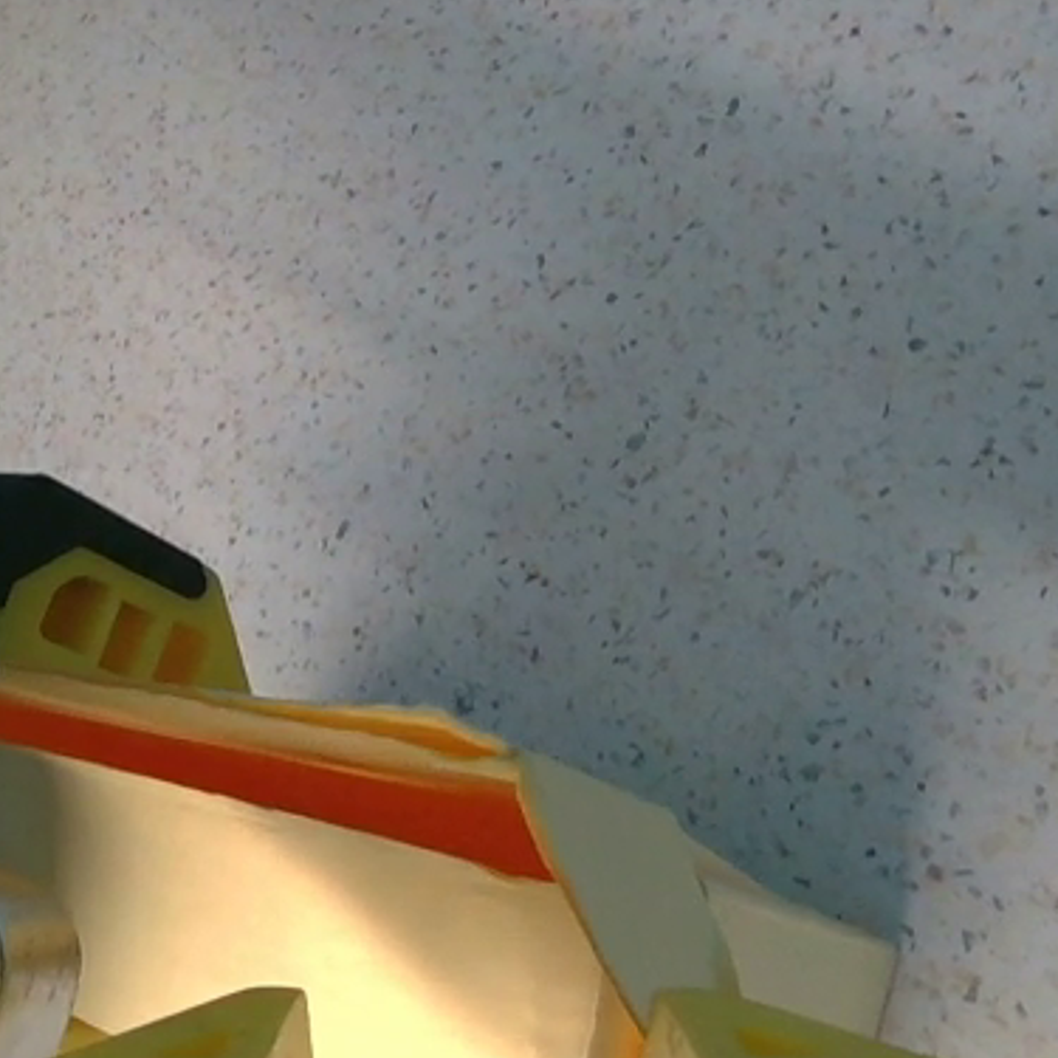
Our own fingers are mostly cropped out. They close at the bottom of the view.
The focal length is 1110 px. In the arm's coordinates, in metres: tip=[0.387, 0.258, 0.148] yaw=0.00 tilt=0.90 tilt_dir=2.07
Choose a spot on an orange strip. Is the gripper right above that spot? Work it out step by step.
Orange strip: at (466, 819)
Where the gripper would land: (614, 1026)
Error right in the picture ≈ -0.016 m
Error up in the picture ≈ 0.023 m
Picture right, in the arm's axes = (cos(yaw), sin(yaw)) = (cos(0.00), sin(0.00)) = (1.000, 0.000)
Picture up, in the arm's axes = (-sin(yaw), cos(yaw)) = (0.000, 1.000)
Move = error right × picture right + error up × picture up = -0.016 × (1.000, 0.000) + 0.023 × (0.000, 1.000) = (-0.016, 0.023) m
New position = tip + move = (0.387, 0.258) + (-0.016, 0.023) = (0.371, 0.281) m
Length of the move = √((-0.016)² + 0.023²) = 0.028 m
Lined up (within 0.02 m)? 0.028 ≥ 0.02, so no
